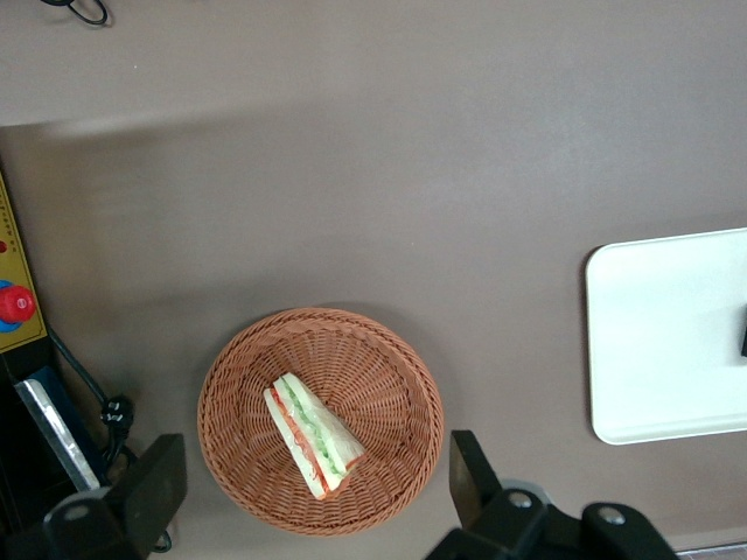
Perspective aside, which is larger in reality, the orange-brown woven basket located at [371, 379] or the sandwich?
orange-brown woven basket
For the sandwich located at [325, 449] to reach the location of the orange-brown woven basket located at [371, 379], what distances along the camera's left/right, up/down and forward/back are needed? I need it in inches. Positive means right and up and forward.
(+2, +2, +3)
